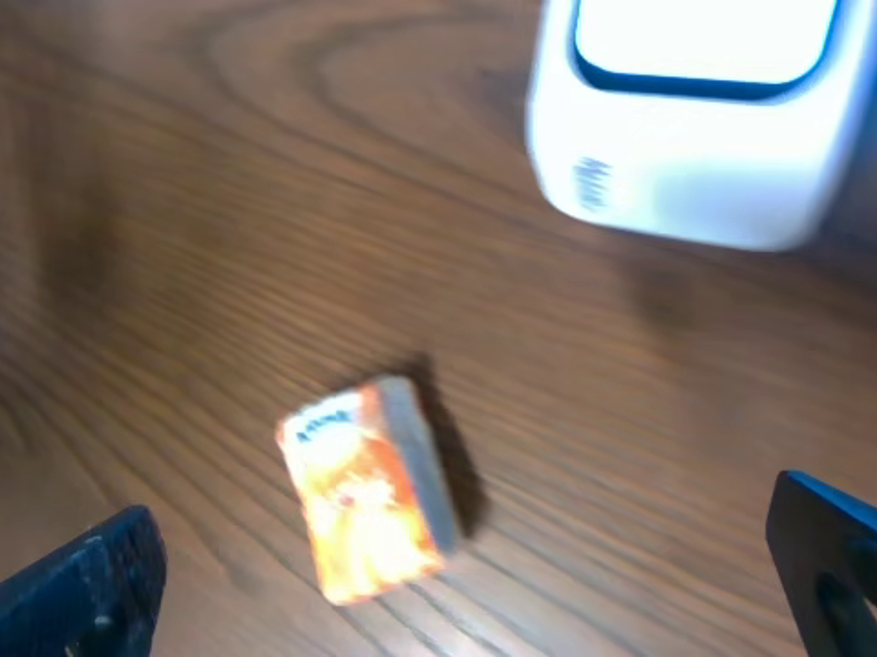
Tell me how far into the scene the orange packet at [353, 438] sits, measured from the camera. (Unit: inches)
9 in
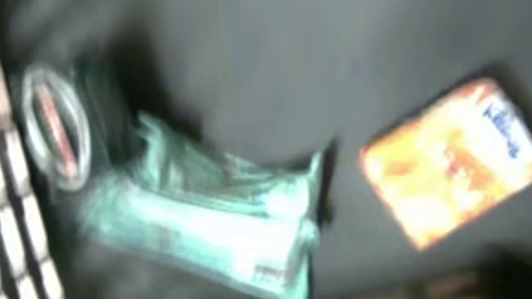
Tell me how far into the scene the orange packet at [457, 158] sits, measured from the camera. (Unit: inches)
11 in
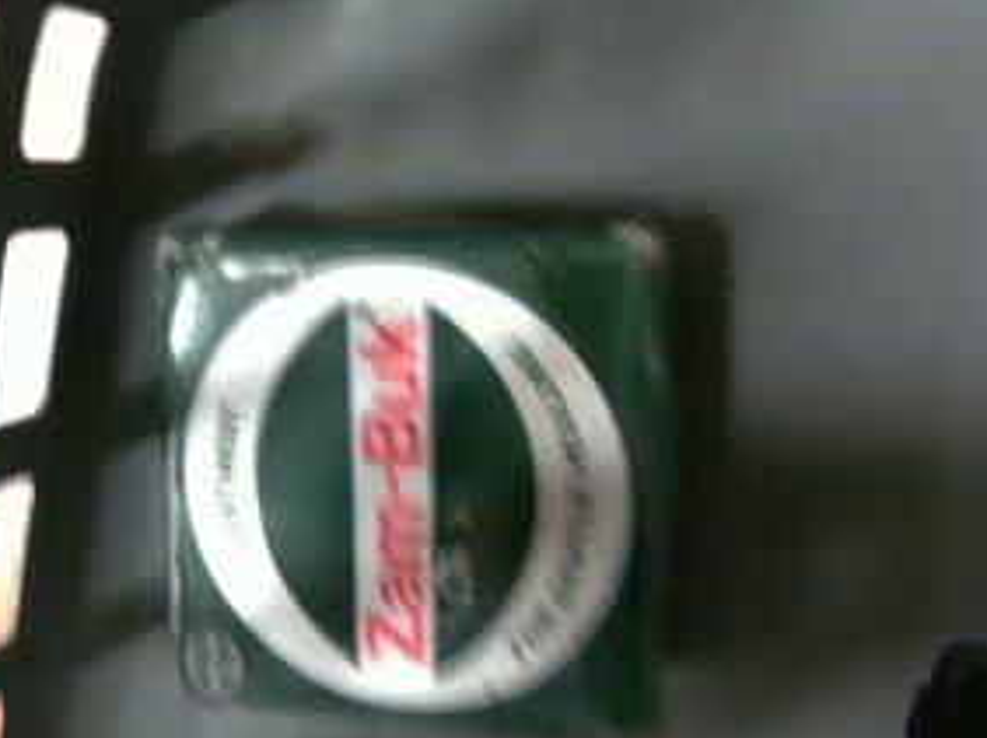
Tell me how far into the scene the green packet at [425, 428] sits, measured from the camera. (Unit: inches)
5 in
